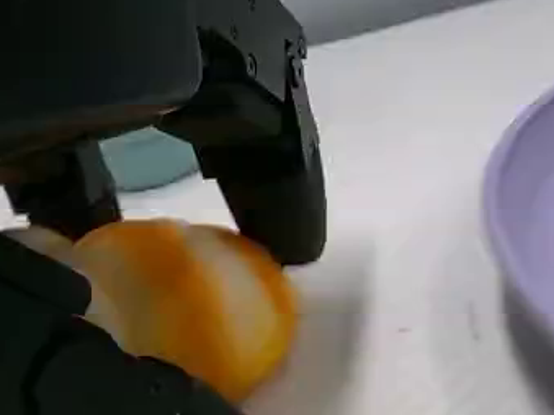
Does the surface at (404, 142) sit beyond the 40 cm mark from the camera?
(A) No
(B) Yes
A
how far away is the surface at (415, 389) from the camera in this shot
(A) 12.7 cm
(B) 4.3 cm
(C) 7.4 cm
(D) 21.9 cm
A
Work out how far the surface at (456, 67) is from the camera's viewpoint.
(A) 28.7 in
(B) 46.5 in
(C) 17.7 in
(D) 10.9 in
D
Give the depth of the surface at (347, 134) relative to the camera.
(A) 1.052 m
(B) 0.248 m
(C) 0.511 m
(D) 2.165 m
B
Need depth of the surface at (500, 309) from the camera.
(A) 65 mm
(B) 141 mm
B
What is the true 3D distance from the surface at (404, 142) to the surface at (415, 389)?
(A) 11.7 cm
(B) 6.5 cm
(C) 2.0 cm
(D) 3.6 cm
A
